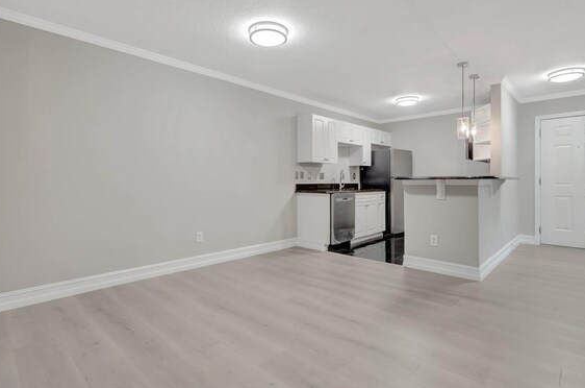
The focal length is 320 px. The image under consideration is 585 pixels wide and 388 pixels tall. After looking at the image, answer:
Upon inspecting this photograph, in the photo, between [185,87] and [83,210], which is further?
[185,87]

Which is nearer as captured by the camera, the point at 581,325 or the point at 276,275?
the point at 581,325

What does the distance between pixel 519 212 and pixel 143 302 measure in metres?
5.86

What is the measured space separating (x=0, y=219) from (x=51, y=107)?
3.38ft

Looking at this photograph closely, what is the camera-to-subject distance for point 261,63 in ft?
12.6

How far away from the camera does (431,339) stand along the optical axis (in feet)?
6.90

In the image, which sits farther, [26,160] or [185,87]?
[185,87]

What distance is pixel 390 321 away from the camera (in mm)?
2374

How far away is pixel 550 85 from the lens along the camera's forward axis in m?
4.52

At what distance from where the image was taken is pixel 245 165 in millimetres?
4510

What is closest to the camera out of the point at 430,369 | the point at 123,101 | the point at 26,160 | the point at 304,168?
the point at 430,369

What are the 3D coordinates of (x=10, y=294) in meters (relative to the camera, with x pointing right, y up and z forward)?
(-2.33, -0.83, 2.73)

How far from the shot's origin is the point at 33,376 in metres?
1.81

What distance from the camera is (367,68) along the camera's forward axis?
397cm

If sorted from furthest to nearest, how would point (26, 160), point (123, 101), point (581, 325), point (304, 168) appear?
point (304, 168), point (123, 101), point (26, 160), point (581, 325)

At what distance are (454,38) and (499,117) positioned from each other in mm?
1782

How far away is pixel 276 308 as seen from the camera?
267 cm

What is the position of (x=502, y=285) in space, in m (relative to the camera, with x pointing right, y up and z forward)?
(2.13, -0.92, 3.19)

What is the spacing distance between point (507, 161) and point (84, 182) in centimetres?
542

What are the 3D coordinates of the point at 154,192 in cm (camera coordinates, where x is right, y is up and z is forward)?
(-153, 2, 359)

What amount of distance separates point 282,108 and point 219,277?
2.83 meters

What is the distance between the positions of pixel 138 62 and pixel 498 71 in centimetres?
435

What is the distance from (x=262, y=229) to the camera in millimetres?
4748
